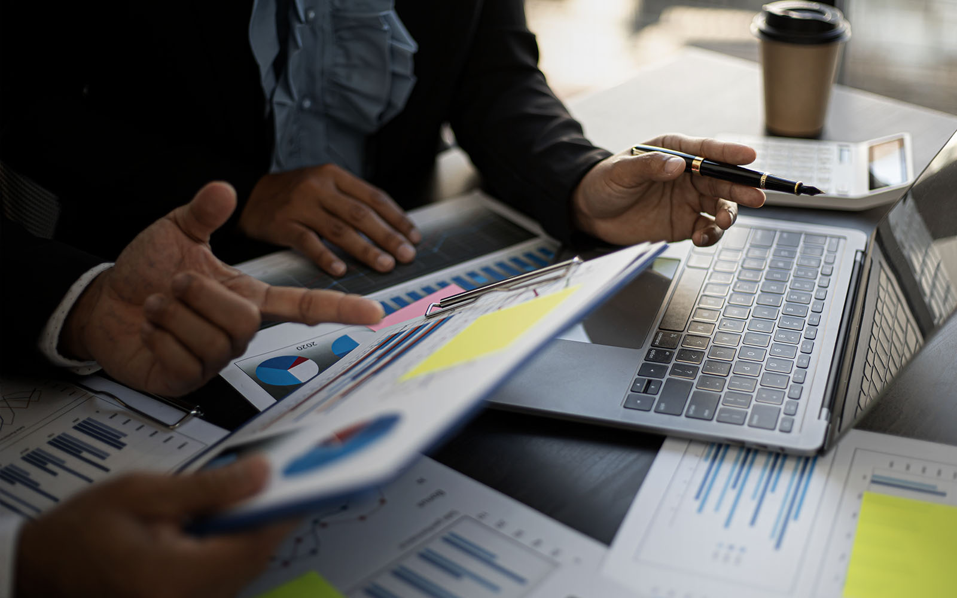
how big is the clipboard at pixel (408,388) lengthwise
[A] 57.6 centimetres [B] 29.0 centimetres
[B] 29.0 centimetres
Give the depth of the laptop keyboard at pixel (740,331) relative to the camera.
[A] 130.9 centimetres [B] 218.5 centimetres [C] 78.4 centimetres
[C] 78.4 centimetres
Find the true width of the fountain pen.
[A] 4.6 centimetres [B] 1.3 centimetres [C] 2.4 centimetres [D] 8.9 centimetres
[B] 1.3 centimetres
Estimate, in the real 3D scene, the distance from the yellow sticky note at pixel (490,332) to the clipboard at pixel (408,388).
[A] 13.8 centimetres [B] 20.4 centimetres [C] 6.3 centimetres [D] 9.3 centimetres
[C] 6.3 centimetres
depth check: the fountain pen vs the yellow sticky note at pixel (490,332), which is farther
[A] the fountain pen [B] the yellow sticky note
[A] the fountain pen
how far away is the clipboard metal clip at pixel (503,286) from the white shirt cuff at pixel (58,322)
[A] 6.9 centimetres [B] 30.2 centimetres [C] 14.4 centimetres [D] 63.2 centimetres
[B] 30.2 centimetres
